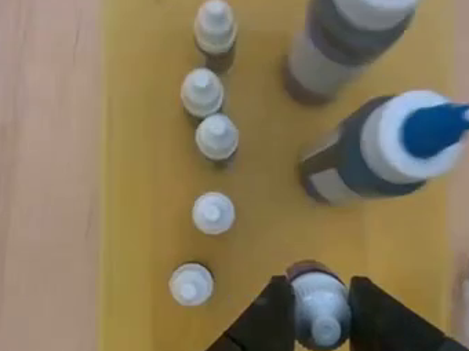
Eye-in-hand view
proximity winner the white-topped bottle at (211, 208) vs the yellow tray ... the white-topped bottle
